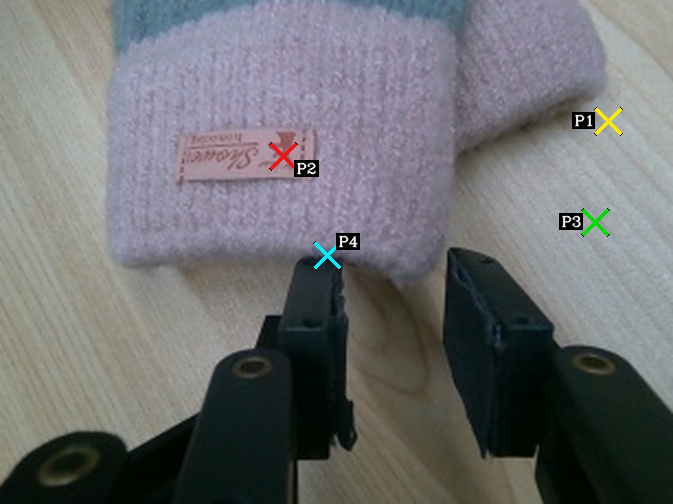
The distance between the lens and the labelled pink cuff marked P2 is four inches.
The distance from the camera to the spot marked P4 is four inches.
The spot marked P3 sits five inches from the camera.
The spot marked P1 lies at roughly five inches from the camera.
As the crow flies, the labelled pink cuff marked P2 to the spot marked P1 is three inches.
